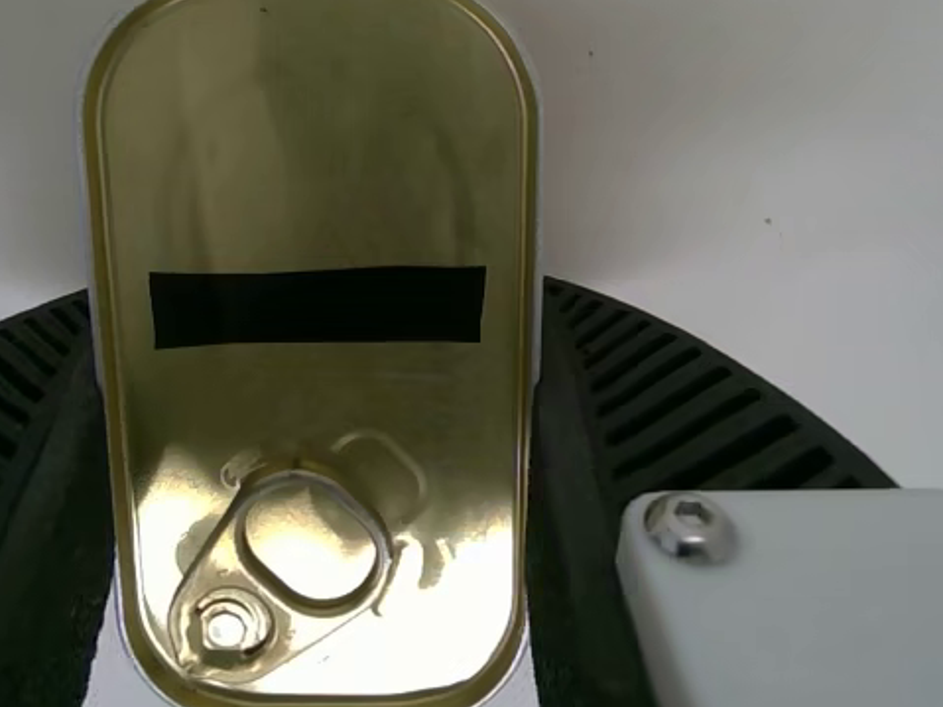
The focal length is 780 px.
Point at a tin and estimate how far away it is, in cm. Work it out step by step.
Pixel: (308, 168)
Endpoints: (97, 352), (538, 342)
Span in the image = √((538 - 97)² + (352 - 342)²) = 441 px
Real span ≈ 5.6 cm
Distance from the camera = focal length × real span / span in the image = 780 × 5.6 / 441 = 9.9 cm
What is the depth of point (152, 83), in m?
0.086
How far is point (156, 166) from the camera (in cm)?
8.9
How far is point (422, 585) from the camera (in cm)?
10.8
